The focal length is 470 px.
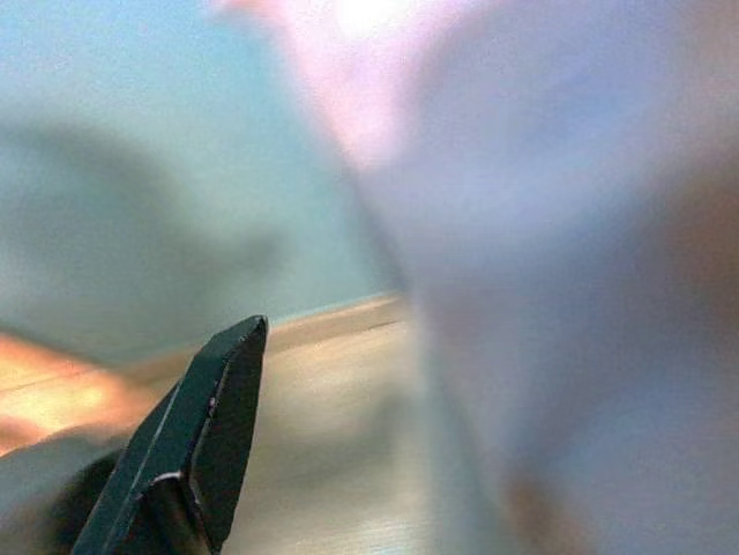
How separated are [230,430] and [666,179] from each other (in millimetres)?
100

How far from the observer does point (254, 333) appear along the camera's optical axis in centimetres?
9.8

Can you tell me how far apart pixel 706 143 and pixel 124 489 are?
0.121 metres

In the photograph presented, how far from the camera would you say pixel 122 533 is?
2.46 inches

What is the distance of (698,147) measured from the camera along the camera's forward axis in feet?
0.309

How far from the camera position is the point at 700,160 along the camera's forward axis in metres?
0.094

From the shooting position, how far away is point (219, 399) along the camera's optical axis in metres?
0.079

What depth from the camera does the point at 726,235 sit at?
91 millimetres

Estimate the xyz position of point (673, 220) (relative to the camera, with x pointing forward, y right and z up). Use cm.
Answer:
(9.6, 6.3, 1.1)

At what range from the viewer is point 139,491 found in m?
0.066

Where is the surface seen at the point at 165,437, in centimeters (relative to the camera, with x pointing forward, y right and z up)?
(7.2, -3.2, -2.6)

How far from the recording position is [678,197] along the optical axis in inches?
3.77

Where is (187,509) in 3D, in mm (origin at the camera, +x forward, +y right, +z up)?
(70, -28, -36)

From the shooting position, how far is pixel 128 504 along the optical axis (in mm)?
65
